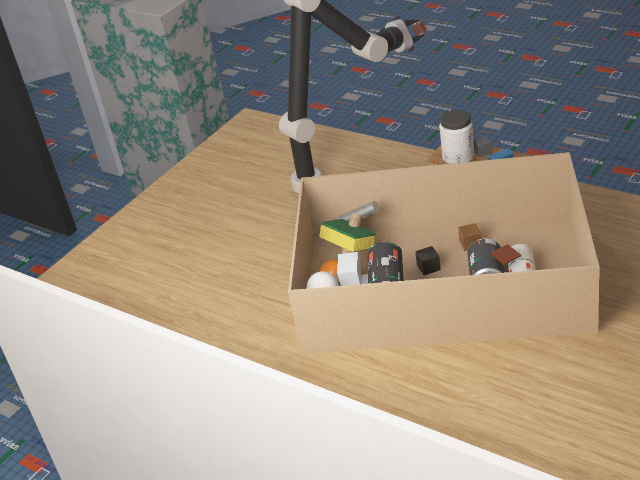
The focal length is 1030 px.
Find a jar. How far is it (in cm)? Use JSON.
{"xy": [456, 136], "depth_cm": 236.7}
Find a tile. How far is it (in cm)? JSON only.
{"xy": [505, 254], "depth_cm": 217.1}
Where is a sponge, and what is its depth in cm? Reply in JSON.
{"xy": [347, 235], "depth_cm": 224.8}
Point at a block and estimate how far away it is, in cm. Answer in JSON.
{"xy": [482, 146], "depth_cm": 241.9}
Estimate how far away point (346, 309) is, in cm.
205.5
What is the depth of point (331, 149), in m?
2.75
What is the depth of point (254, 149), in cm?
280.5
